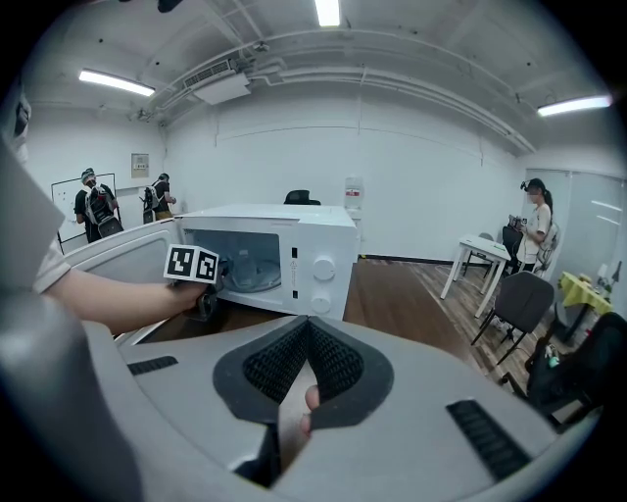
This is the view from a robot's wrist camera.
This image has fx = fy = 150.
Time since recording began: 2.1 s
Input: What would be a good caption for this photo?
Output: A gripper-mounted camera looks towards a white microwave in a bright room with several people in the background.
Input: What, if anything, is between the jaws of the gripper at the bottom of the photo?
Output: A flat, pale strip, with a fingertip beside it
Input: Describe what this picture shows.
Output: A fisheye view shows a gripper in front of a white microwave, an arm reaching in from the left near a black-and-white marker cube, and people standing around a white-walled room with tables and chairs.
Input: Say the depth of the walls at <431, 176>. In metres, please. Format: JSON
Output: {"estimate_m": 1.90}
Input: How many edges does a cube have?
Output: Twelve
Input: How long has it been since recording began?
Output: 2.1 seconds
